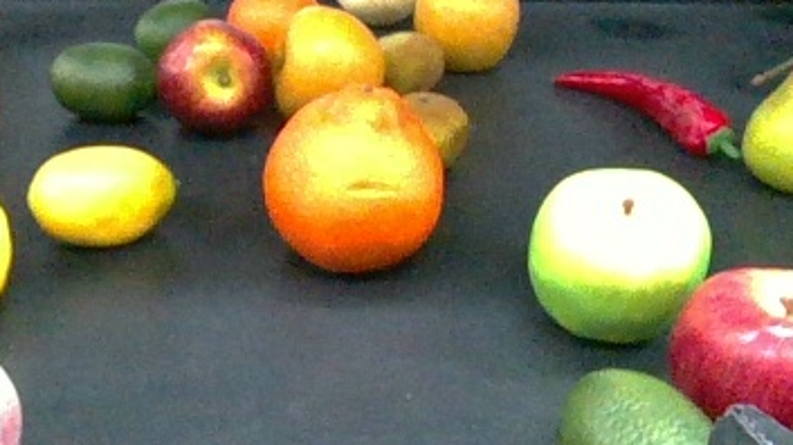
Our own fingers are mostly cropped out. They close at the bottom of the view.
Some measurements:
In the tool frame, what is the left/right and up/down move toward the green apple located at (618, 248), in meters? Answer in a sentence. The alignment correction needed for the green apple located at (618, 248) in the tool frame is 0.152 m right and 0.139 m down.
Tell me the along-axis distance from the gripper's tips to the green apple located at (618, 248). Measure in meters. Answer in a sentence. The forward offset of the green apple located at (618, 248) from the gripper's fingertips along the tool axis is 0.276 m.
